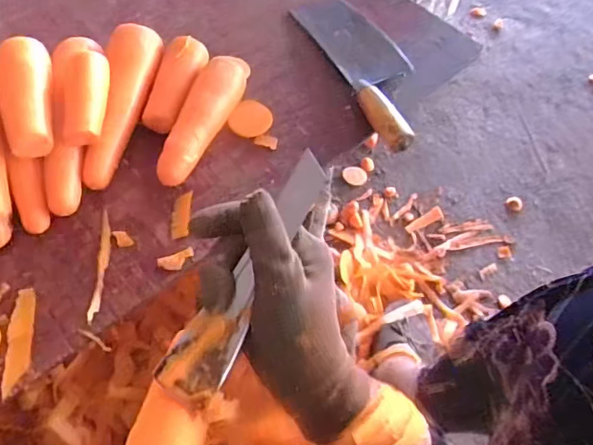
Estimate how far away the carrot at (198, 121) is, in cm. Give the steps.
Edge pixels: (241, 59), (161, 183)
Actual span: about 16.5 cm
Apparent span = sqrt((241 - 161)^2 + (183 - 59)^2) = 148 px
Focal length: about 510 px
Depth = focal length * actual span / apparent span = 510 * 16.5 / 148 = 56.9 cm
